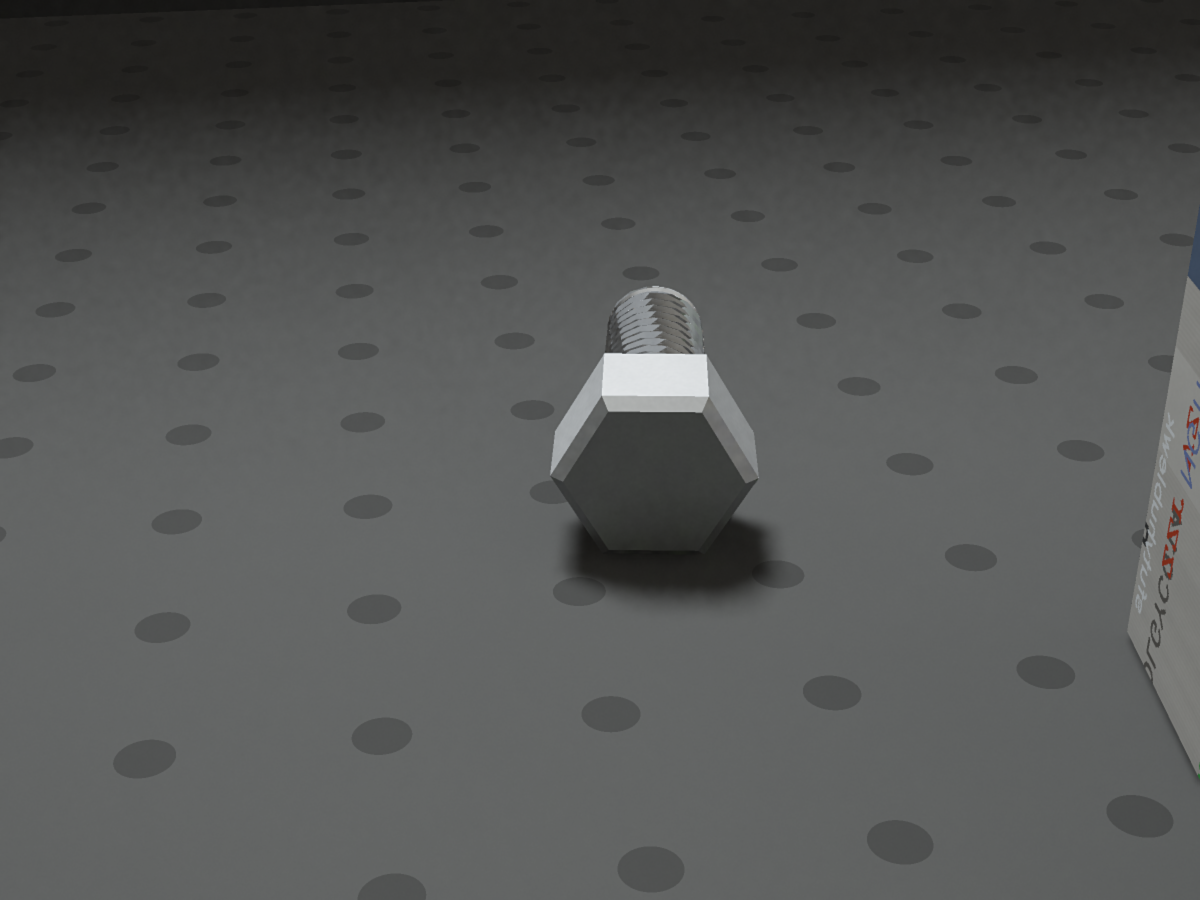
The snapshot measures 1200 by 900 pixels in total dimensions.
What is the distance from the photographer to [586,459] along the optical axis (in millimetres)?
231

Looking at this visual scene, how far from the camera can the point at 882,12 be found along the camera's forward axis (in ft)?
1.691

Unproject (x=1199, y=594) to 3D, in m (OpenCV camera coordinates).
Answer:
(0.069, 0.017, 0.194)

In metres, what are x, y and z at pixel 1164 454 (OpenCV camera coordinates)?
(0.069, 0.001, 0.206)

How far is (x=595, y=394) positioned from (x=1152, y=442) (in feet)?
0.314

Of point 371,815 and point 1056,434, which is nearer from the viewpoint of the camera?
point 371,815

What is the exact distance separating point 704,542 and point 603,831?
0.059 metres

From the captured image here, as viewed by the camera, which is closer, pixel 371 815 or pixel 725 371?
pixel 371 815

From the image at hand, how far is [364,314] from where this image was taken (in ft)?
1.035

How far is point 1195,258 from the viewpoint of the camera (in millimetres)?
195

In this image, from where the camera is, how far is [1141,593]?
215mm

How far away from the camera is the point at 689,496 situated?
0.767 ft

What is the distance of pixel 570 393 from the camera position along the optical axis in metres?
0.286

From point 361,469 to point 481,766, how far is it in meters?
0.076

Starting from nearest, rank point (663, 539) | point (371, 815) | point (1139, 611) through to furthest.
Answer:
point (371, 815)
point (1139, 611)
point (663, 539)

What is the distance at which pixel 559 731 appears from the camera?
0.204 meters

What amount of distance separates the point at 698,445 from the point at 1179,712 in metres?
0.070
